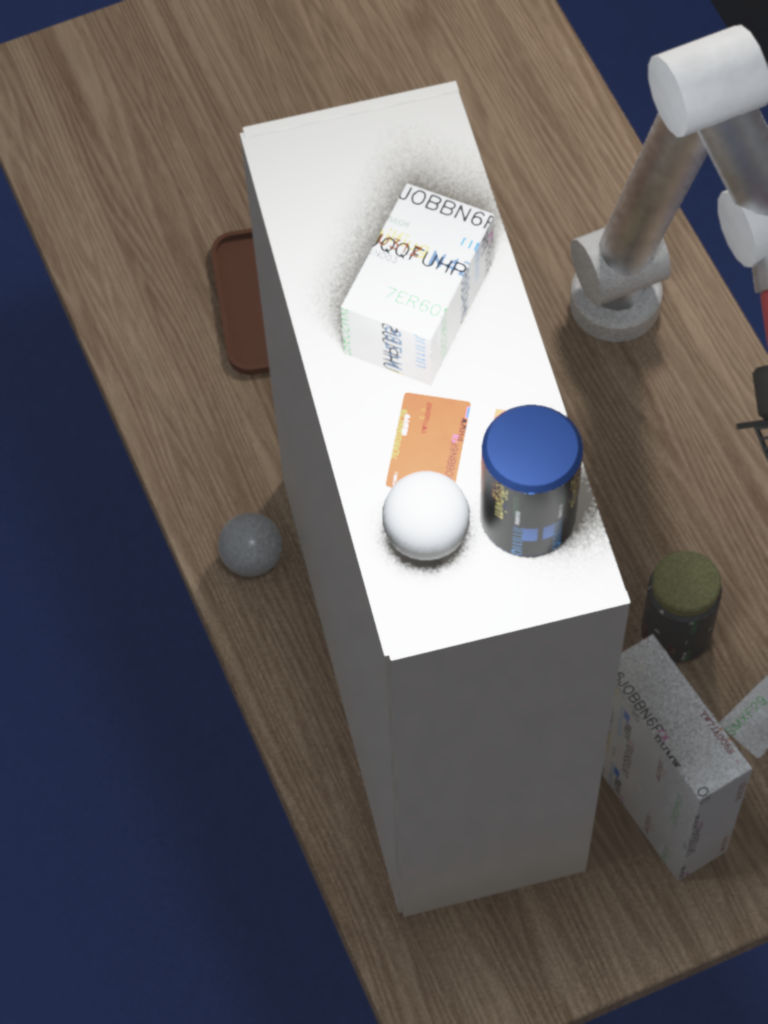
1. Is the camera more than 0.7 m away from the can seen at (x=530, y=479)? (yes/no)
yes
2. Camera-to-spot at pixel (x=95, y=217) range, in m? Roughly is fine.
2.7
3. The jar seen at (x=682, y=604) vs the spot at pixel (x=446, y=427), which is nearer the lens?
spot at pixel (x=446, y=427)
4. From the camera, how far is the box seen at (x=418, y=284), in m? Roughly is fine.
1.8
5. If you measured straight from the spot at pixel (x=510, y=218) to the box seen at (x=418, y=284) with a ruler, what would you get, in m? Roughly is fine.
0.9
6. Let me know the depth of the spot at pixel (x=451, y=1022). (in m) Roughly is fine.
2.3
